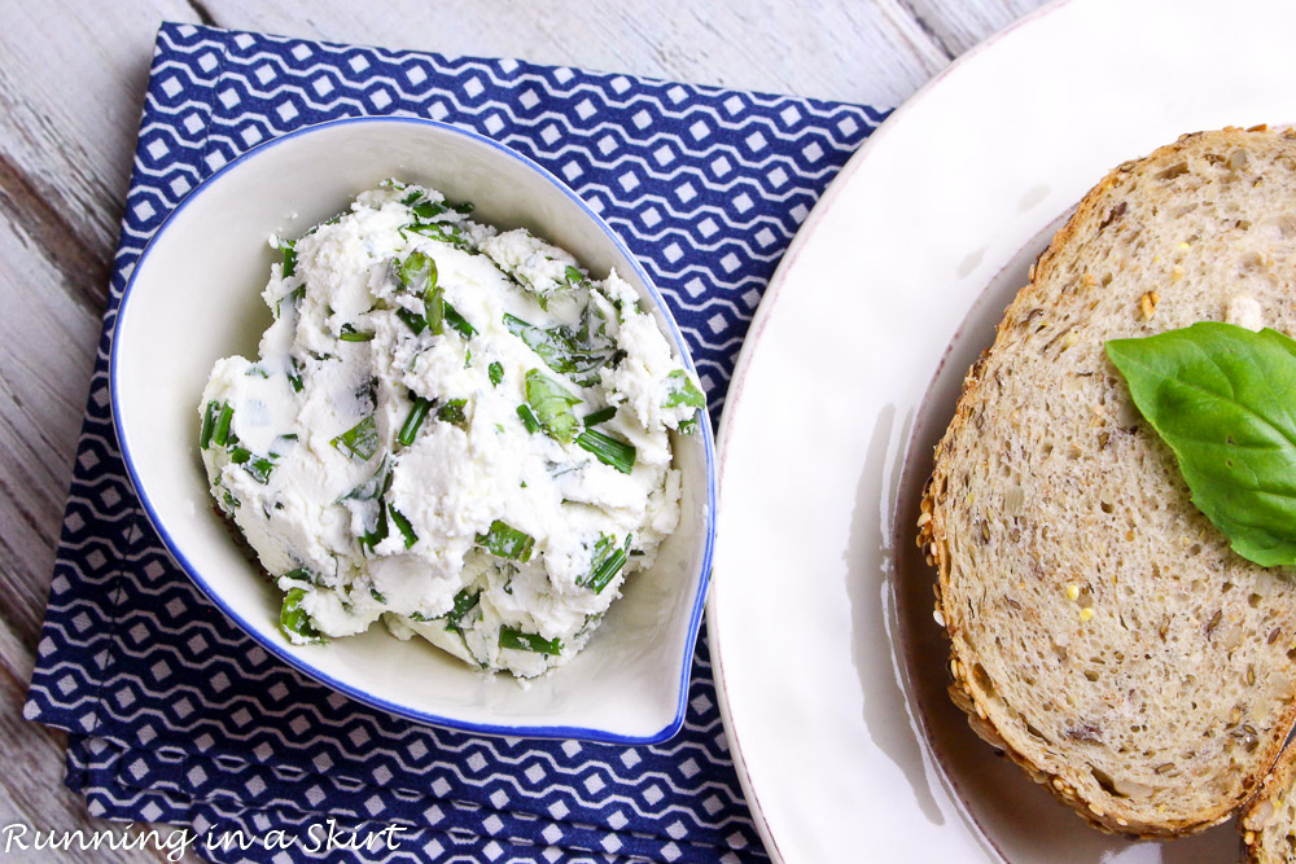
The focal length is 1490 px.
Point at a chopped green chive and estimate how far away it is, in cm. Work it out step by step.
Position in the image: (568, 347)
Endpoints: (504, 325), (611, 362)
Apparent span = sqrt((611 - 504)**2 + (362 - 325)**2) = 113 px
Real span ~ 2.0 cm
Depth = focal length * real span / apparent span = 1490 * 2.0 / 113 = 26.4 cm
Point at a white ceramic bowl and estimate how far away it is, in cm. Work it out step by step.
Position in the image: (231, 320)
Endpoints: (200, 185), (635, 740)
Apparent span = sqrt((635 - 200)**2 + (740 - 185)**2) = 705 px
Real span ~ 12.8 cm
Depth = focal length * real span / apparent span = 1490 * 12.8 / 705 = 27.1 cm
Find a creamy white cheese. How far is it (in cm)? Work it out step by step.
Position in the image: (449, 434)
Endpoints: (266, 302), (651, 558)
Apparent span = sqrt((651 - 266)**2 + (558 - 302)**2) = 462 px
Real span ~ 8.1 cm
Depth = focal length * real span / apparent span = 1490 * 8.1 / 462 = 26.1 cm
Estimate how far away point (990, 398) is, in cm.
30.5
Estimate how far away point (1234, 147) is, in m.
0.31
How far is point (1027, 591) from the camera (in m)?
0.30
